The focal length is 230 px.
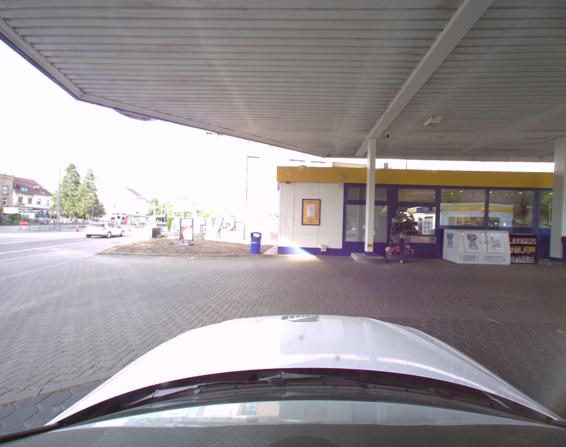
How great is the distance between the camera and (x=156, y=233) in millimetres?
22941

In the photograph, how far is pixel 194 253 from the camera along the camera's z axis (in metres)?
10.4

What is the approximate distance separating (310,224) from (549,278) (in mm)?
7271

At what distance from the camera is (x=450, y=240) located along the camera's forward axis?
8290 mm

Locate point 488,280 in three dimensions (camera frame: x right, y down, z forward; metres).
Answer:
(5.52, 1.50, 5.81)

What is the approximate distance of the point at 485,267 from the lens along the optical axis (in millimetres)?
7277

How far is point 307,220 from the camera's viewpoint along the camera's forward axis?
930 cm

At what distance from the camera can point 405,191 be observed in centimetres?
1021

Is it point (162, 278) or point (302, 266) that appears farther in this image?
point (302, 266)

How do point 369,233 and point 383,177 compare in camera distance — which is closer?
point 369,233

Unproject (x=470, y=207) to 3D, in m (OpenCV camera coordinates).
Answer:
(11.03, -0.96, 12.89)

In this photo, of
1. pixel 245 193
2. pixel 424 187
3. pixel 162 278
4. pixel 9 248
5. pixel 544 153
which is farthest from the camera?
pixel 245 193

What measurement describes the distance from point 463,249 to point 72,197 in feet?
285

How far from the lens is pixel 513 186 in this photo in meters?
8.49

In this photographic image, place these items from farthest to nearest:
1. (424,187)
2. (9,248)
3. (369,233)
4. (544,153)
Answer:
1. (9,248)
2. (544,153)
3. (424,187)
4. (369,233)

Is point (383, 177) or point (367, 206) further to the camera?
point (383, 177)

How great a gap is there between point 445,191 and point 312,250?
6.68 meters

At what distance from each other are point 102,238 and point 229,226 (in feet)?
44.9

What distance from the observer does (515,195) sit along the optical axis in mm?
10455

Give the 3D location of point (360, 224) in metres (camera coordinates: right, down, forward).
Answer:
(3.17, 0.06, 9.21)

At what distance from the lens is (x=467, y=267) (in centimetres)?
733

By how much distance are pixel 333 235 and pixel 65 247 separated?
17.0 metres

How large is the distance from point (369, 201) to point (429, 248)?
131 inches
